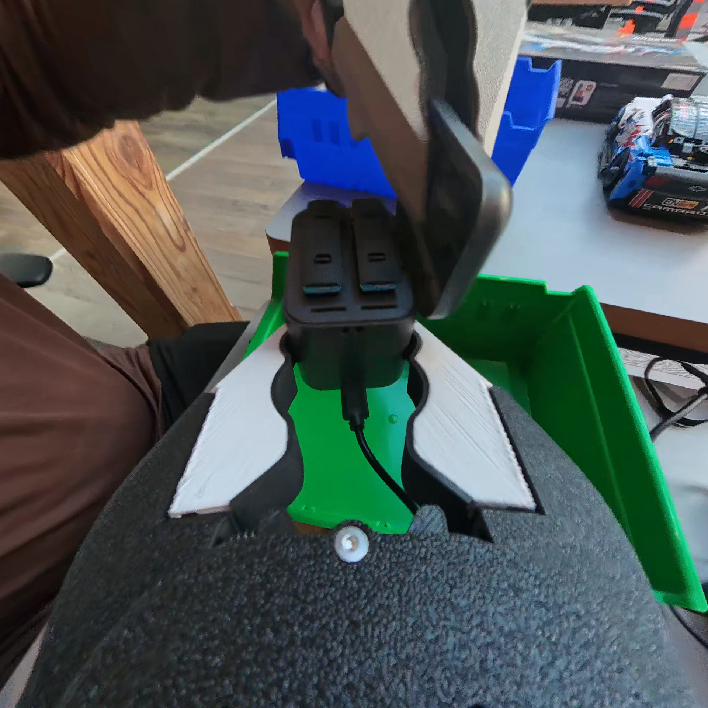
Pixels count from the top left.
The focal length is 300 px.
1. Under 90 cm from the camera, the point at column 9, row 225? Return a boolean.
False
2. Give me the depth of the point at column 487, row 619. (in centimetres)
Roughly 4.3 cm from the viewpoint.
3. the point at column 322, row 374 further than 20 cm from cam
Return a boolean.
False
4. Which has the larger depth value, the point at column 164, row 160 or the point at column 90, row 447?
Farther: the point at column 164, row 160
5. What is the depth value of the point at column 581, row 192? (in centimetres)
Looks like 38.6 cm.
6. Range to the point at column 320, row 484? (in centimetres)
Around 25.9 cm.
